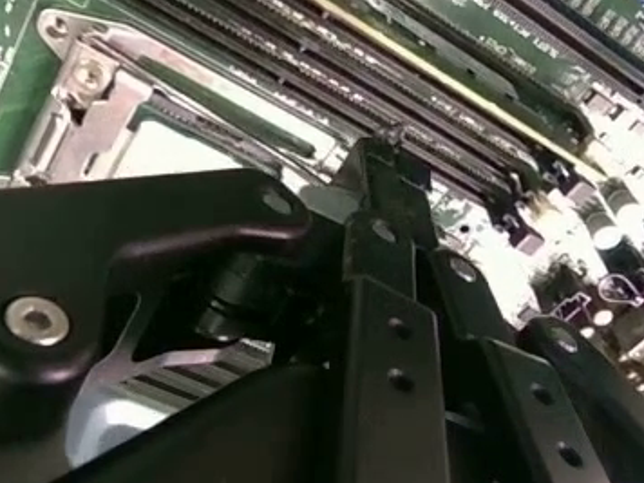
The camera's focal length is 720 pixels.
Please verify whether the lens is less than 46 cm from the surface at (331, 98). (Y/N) Y
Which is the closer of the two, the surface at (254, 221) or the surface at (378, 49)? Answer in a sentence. Of the surface at (254, 221) and the surface at (378, 49), the one in front from the camera's view is the surface at (254, 221).
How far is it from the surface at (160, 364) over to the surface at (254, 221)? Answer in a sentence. Measured in 3D, the distance from the surface at (160, 364) to the surface at (254, 221) is 2.6 cm.
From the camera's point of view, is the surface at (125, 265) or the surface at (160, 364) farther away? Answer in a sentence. Of the two, the surface at (160, 364) and the surface at (125, 265), the farther is the surface at (160, 364).
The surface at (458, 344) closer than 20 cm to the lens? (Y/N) Y
